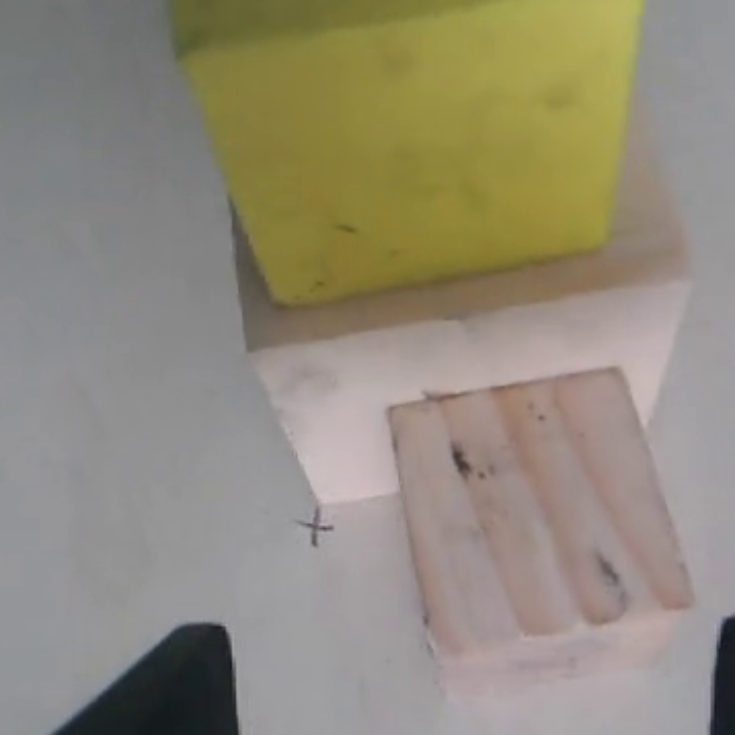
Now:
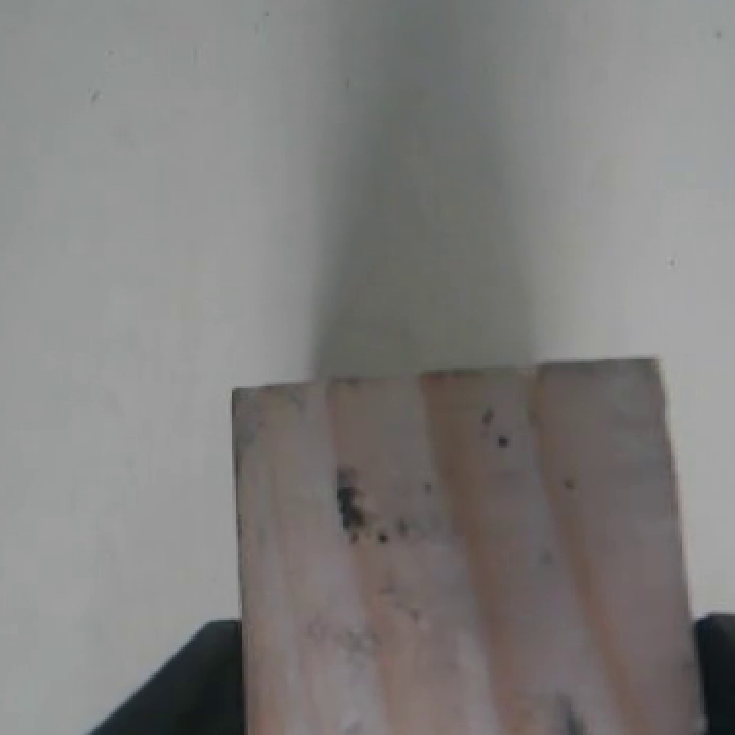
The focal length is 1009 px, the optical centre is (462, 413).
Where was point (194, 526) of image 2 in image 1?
[178, 349]
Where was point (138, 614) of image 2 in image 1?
[123, 451]
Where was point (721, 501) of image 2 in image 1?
out of view
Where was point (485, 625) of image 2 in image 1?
moved
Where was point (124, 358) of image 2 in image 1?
[84, 202]
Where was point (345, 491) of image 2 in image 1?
moved
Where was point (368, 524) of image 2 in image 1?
moved
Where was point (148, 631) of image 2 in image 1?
[137, 467]
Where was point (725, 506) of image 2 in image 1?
out of view
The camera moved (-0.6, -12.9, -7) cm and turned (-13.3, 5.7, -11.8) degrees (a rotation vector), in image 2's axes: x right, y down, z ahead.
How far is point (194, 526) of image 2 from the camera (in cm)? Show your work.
Same point in image 1: (178, 349)
Lens distortion: small
Corrected for the turn = (178, 349) rotated by (13.3, -5.7, 11.8) degrees = (95, 27)
Disparity in y = 27 - 526 = -499 px
Pixels from centre = 27 - 413 = -386 px
Depth = (focal length × move down - pixels from centre × move ahead) / disparity = (1009 × (-12.9) - (-386) × (-7)) / (-499) = (-13016.1 - 2702) / (-499) = -15718.1 / (-499) = 31.5 cm
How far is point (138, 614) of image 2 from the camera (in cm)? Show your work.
Same point in image 1: (123, 451)
Lens distortion: small
Corrected for the turn = (123, 451) rotated by (13.3, -5.7, 11.8) degrees = (21, 126)
Disparity in y = 126 - 614 = -488 px
Pixels from centre = 126 - 413 = -287 px
Depth = (focal length × move down - pixels from centre × move ahead) / disparity = (1009 × (-12.9) - (-287) × (-7)) / (-488) = (-13016.1 - 2009) / (-488) = -15025.1 / (-488) = 30.8 cm
